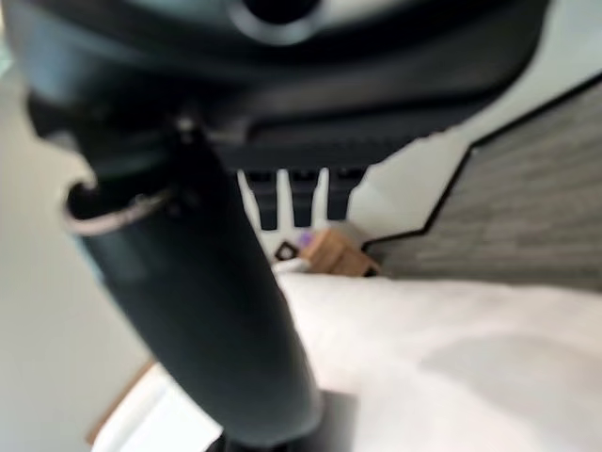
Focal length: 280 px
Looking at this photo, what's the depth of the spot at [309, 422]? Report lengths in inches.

Approximately 3.9 inches.

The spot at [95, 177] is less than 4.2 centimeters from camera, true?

nope

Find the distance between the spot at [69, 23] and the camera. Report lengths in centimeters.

4.1 centimeters.

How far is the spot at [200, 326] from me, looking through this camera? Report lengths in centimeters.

Roughly 6.5 centimeters from the viewpoint.

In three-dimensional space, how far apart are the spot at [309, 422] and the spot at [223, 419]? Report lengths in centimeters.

3.3 centimeters

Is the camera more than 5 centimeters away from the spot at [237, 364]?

yep

